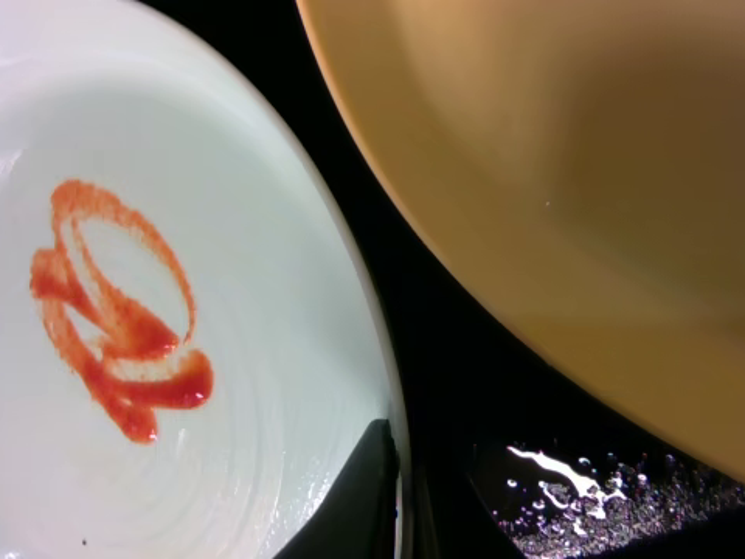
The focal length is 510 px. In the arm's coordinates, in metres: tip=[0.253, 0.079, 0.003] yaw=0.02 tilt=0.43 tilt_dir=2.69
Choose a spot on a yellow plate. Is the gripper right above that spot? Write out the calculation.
Yellow plate: pixel (630, 152)
Going straight down, the gripper lands at: (427, 419)
Gap right in the picture: about 0.035 m
Gap up in the picture: about 0.057 m
Picture right, in the arm's axes = (cos(yaw), sin(yaw)) = (cos(0.02), sin(0.02)) = (1.000, 0.020)
Picture up, in the arm's axes = (-sin(yaw), cos(yaw)) = (-0.020, 1.000)
Move = gap right * picture right + gap up * picture up = 0.035 * (1.000, 0.020) + 0.057 * (-0.020, 1.000) = (0.034, 0.058) m
Goal = tip + move = (0.253, 0.079) + (0.034, 0.058) = (0.287, 0.137) m
Length of the move = sqrt(0.034^2 + 0.058^2) = 0.067 m
Lined up (within 0.02 m)? 0.067 >= 0.02, so no
